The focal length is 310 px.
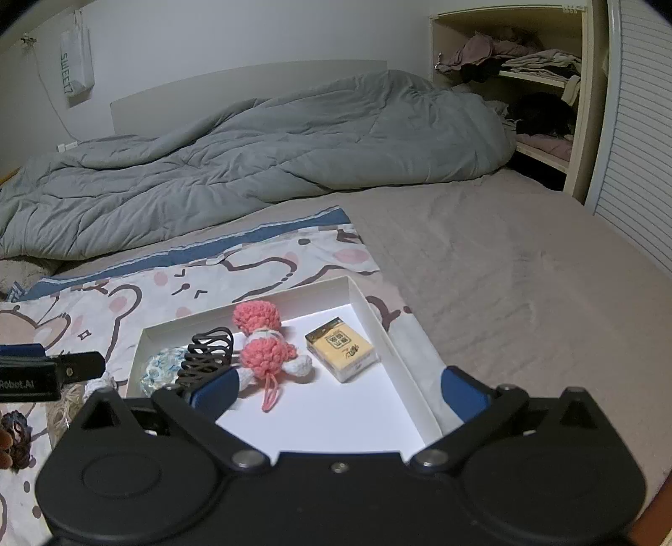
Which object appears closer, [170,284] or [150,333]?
[150,333]

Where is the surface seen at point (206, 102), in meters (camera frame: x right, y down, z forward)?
(-0.506, -0.704, 0.914)

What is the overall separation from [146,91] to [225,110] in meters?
0.346

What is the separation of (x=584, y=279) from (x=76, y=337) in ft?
3.158

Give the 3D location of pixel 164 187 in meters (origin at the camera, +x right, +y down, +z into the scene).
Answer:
(-0.476, -0.280, 0.700)

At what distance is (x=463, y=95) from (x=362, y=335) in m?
0.983

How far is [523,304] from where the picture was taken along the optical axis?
1.470 feet

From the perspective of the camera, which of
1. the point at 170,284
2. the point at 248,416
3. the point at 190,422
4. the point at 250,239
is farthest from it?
the point at 250,239

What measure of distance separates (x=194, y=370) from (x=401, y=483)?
333mm

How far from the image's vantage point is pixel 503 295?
18.49 inches

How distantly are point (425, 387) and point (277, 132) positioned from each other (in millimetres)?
880

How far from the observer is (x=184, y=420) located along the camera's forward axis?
2.60 inches

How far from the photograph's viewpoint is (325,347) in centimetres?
36.9

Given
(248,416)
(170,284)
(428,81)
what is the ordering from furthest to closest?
(428,81), (170,284), (248,416)

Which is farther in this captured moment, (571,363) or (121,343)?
(121,343)

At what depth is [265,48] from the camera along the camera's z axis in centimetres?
86.4

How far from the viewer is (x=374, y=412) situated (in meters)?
0.319

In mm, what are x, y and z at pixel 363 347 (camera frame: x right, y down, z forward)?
(23, 64, 362)

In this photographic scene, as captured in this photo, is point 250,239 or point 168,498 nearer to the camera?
point 168,498

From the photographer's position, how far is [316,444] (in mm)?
292

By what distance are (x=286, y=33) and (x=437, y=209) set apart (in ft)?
2.921

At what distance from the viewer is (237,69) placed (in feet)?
2.879

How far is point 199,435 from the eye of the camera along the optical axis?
61 mm
